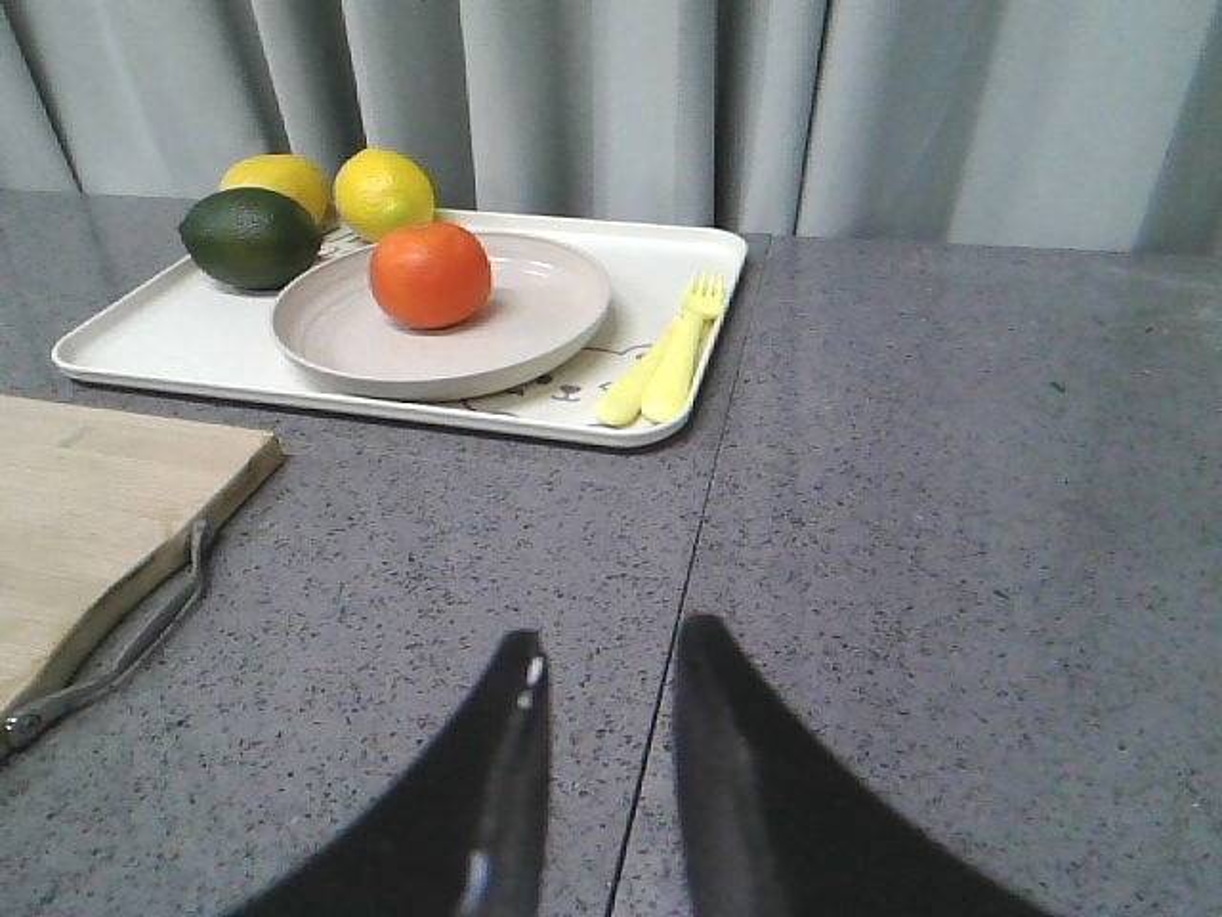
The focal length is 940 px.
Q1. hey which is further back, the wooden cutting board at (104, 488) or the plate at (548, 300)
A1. Seen from the camera, of the wooden cutting board at (104, 488) and the plate at (548, 300) the further one is the plate.

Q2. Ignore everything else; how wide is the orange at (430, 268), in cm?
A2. The span of the orange at (430, 268) from edge to edge is 7 cm.

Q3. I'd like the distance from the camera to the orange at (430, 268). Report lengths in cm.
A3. The z-distance from the camera to the orange at (430, 268) is 53 cm.

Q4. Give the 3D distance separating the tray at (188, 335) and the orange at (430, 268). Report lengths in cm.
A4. The Euclidean distance from the tray at (188, 335) to the orange at (430, 268) measures 17 cm.

